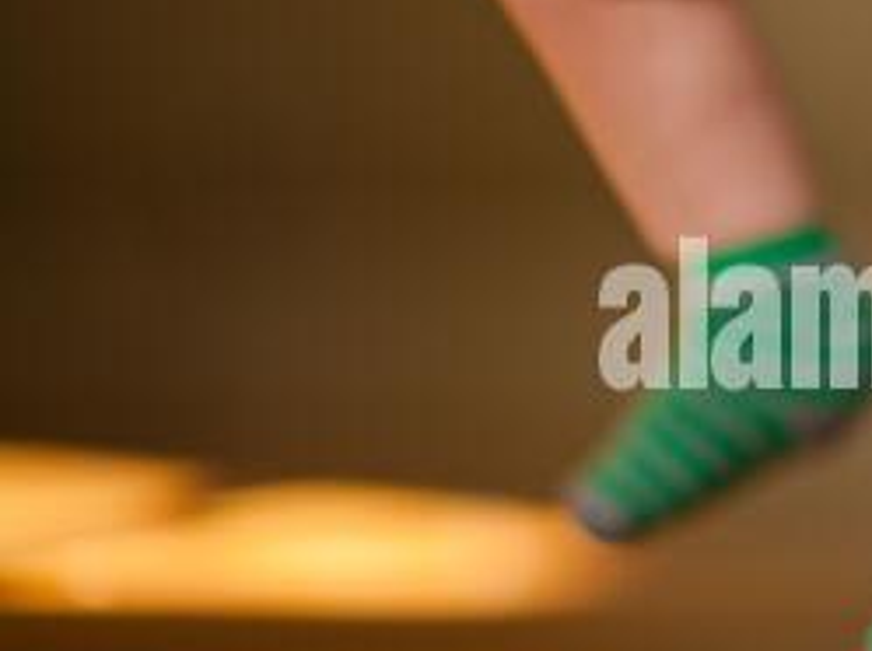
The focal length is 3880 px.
Q: Tell me the width of the green striped sock at (726, 418) in the real world. Roughly is fine.
A: 2 inches
Q: distance from camera to the green striped sock at (726, 418)? Roughly is fine.
A: 47 inches
